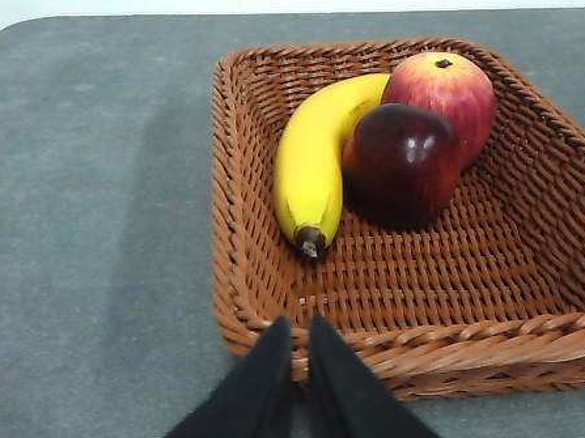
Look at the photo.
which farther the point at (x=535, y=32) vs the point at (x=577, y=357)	point at (x=535, y=32)
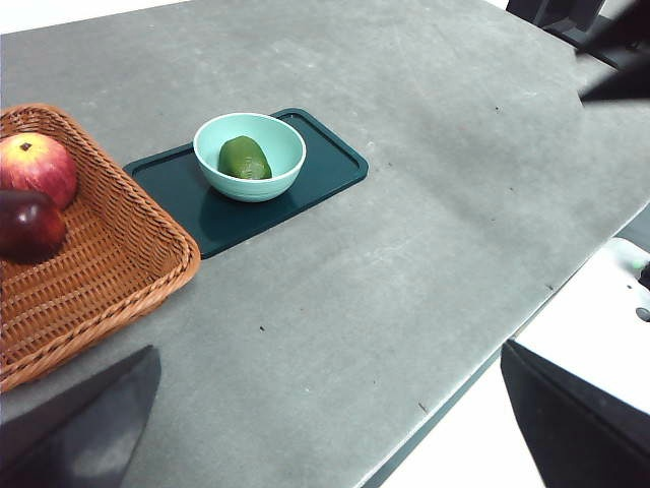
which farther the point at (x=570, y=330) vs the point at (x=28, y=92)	point at (x=28, y=92)
